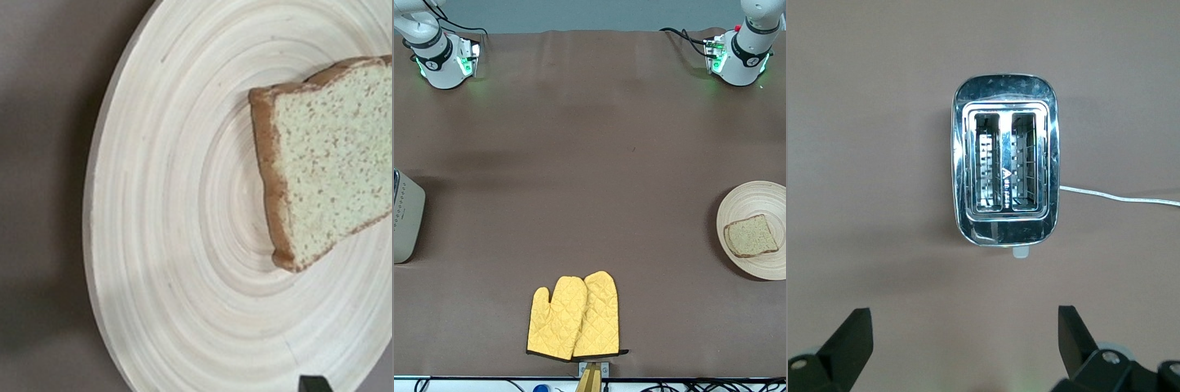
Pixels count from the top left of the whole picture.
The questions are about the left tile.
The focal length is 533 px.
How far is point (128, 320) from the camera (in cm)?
25.6
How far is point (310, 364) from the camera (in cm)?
36.6
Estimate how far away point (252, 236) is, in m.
0.334
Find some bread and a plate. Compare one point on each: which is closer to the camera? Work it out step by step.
Bread: at (350, 159), depth ≈ 34.3 cm
Plate: at (183, 229), depth ≈ 29.0 cm
Comparison: 29.0 < 34.3
Closer to the camera: plate
